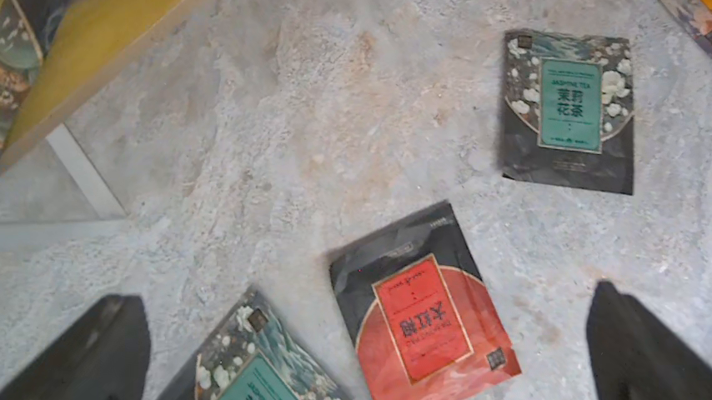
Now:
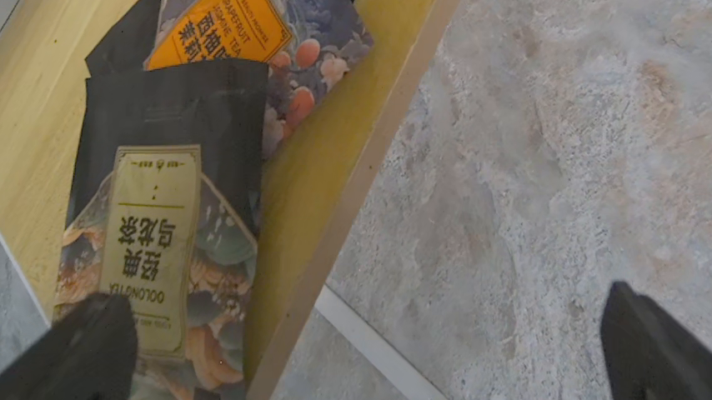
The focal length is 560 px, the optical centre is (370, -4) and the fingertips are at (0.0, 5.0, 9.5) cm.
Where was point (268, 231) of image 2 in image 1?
[54, 54]
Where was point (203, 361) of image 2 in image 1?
out of view
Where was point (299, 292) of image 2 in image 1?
[66, 104]
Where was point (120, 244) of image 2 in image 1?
out of view
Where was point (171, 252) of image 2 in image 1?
out of view
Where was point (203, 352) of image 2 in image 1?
out of view
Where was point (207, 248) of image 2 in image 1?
out of view
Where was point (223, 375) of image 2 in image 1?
out of view
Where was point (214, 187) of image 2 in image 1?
[18, 5]
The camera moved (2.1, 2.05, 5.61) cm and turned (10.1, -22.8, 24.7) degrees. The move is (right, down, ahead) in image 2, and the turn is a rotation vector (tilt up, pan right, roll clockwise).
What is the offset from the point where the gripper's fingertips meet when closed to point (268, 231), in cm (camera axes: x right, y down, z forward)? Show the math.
In image 1: (54, 54)
Lens distortion: small
Without the rotation = (54, 54) rotated by (-10.1, 22.8, -24.7) degrees = (359, 217)
Disparity in x = 359 - 268 = 91 px
Pixels from centre = 359 - 370 = -11 px
Depth = (focal length * move right - pixels from centre * move ahead) / disparity = (560 * 2.1 - (-11) * 5.61) / 91 = (1176 - (-61.71)) / 91 = 1237.71 / 91 = 13.6 cm
Right of the camera ≈ -2.5 cm
Down from the camera ≈ 5.3 cm
From the fingertips = (right, down, depth) - fingertips = (-2.5, 5.3, 13.6) - (0.0, 5.0, 9.5) = (-2.5, 0.3, 4.1) cm
Would closing now pinch that exact spot? no
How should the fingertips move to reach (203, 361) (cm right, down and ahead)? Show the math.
In image 1: out of view, so can't triangulate
Depth ≈ 13.2 cm
Right of the camera ≈ -3.9 cm
Down from the camera ≈ 8.0 cm
From the fingertips = (right, down, depth) - fingertips = (-3.9, 8.0, 13.2) - (0.0, 5.0, 9.5) = (-3.9, 3.0, 3.7) cm
Would closing now pinch that exact spot? no
